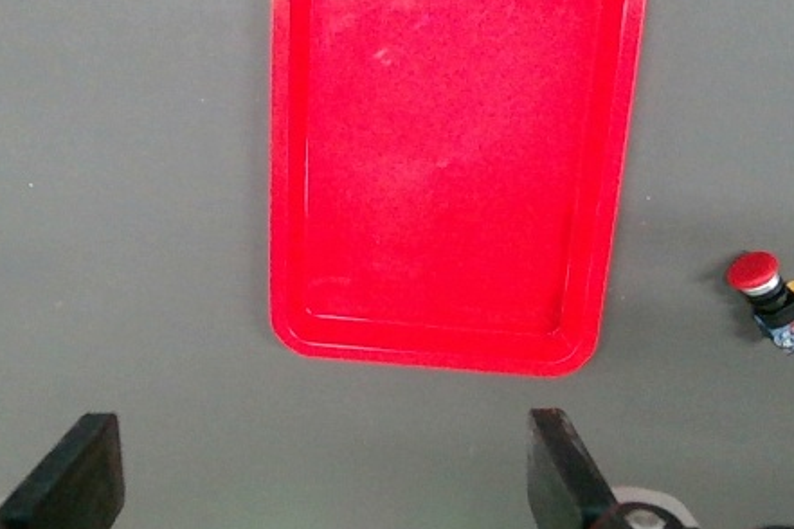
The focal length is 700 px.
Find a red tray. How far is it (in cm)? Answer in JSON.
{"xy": [452, 150], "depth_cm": 55.5}
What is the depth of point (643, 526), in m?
0.103
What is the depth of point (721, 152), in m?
0.538
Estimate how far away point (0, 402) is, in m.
0.657
